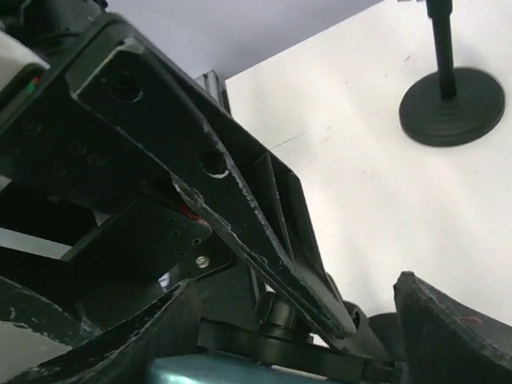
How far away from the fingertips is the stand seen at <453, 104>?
37.1 centimetres

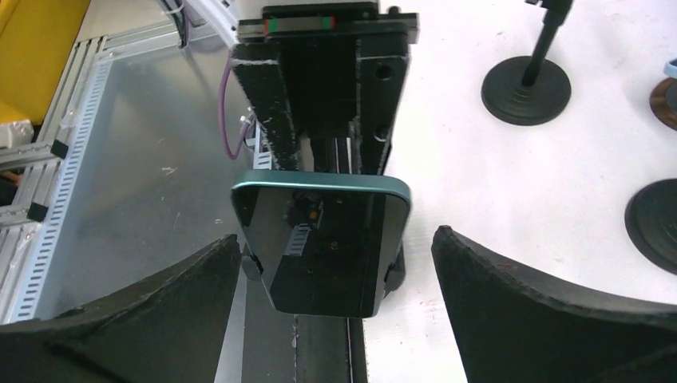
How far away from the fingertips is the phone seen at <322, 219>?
1.0 centimetres

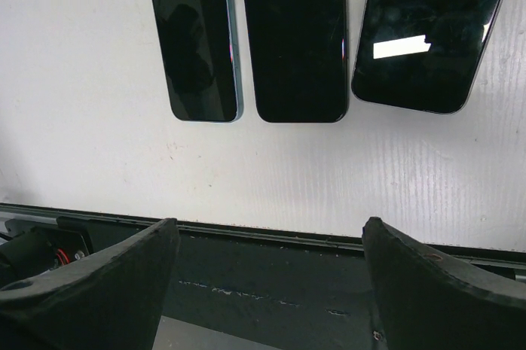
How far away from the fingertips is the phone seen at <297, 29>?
14.3 centimetres

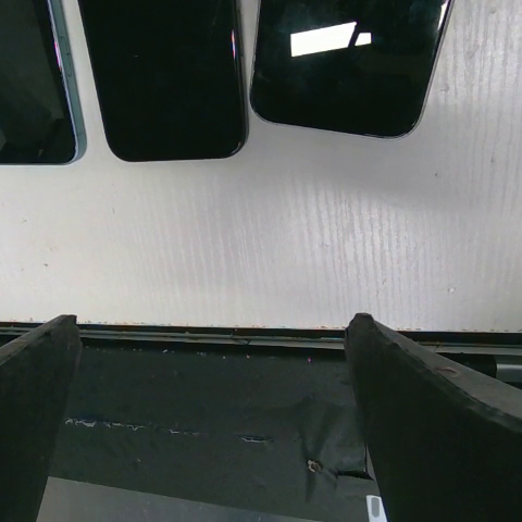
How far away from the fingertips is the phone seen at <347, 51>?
12.0 centimetres

